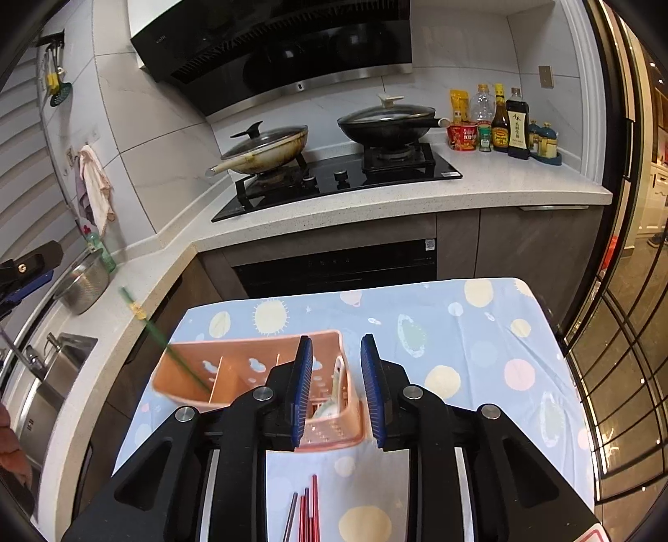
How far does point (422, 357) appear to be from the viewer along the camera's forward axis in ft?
1.04

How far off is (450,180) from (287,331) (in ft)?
1.81

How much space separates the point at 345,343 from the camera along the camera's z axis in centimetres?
36.0

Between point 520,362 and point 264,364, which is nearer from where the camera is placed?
point 264,364

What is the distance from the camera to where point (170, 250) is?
0.69 metres

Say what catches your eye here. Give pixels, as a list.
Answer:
- glass door (619, 292)
- white spoon (334, 392)

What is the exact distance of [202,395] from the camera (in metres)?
0.25

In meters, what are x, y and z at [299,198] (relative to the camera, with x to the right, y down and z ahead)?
(-0.097, -0.202, 0.697)

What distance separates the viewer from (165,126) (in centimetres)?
69.8

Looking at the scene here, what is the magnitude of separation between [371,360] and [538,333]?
345 mm

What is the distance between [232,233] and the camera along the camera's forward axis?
0.66 m

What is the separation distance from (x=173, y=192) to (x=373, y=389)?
96.7cm

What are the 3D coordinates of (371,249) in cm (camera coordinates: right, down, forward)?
(9.7, -5.6, 66.9)

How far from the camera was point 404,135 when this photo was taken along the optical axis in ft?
2.21

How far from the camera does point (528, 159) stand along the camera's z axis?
0.68 m

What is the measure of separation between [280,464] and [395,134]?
0.79 m

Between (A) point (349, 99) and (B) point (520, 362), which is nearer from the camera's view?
(B) point (520, 362)

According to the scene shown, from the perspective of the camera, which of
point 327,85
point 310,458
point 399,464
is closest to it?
point 399,464
